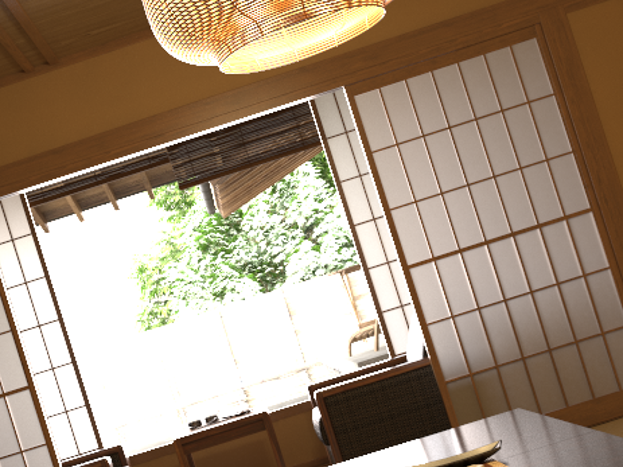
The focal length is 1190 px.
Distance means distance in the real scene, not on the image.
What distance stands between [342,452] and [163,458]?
1686 mm

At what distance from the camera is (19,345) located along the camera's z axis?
577cm

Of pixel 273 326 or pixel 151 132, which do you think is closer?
pixel 151 132

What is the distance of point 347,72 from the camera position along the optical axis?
5.94 metres

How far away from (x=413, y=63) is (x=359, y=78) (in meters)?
0.28

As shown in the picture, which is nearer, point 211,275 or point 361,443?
point 361,443

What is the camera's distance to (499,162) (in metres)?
10.4

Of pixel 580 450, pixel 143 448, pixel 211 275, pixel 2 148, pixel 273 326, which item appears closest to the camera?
pixel 580 450

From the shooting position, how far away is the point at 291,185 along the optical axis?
18951 millimetres

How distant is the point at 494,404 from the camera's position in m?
8.85

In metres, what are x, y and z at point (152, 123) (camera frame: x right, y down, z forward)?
(-0.78, -0.54, 5.86)

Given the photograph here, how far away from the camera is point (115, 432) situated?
38.1ft

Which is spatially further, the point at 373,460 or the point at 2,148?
the point at 2,148

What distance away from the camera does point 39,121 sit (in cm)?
585

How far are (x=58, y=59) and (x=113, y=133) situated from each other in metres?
0.46

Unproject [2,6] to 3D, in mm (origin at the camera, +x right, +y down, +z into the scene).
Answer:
(-1257, -925, 4832)

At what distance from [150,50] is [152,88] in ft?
0.61

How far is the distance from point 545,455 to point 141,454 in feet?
14.4

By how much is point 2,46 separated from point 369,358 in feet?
13.4

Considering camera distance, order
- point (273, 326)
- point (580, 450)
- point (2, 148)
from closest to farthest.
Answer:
point (580, 450)
point (2, 148)
point (273, 326)

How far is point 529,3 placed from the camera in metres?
6.02

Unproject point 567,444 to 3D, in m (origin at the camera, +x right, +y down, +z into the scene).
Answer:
(0.73, 0.61, 3.49)

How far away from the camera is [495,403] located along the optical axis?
8.63 meters
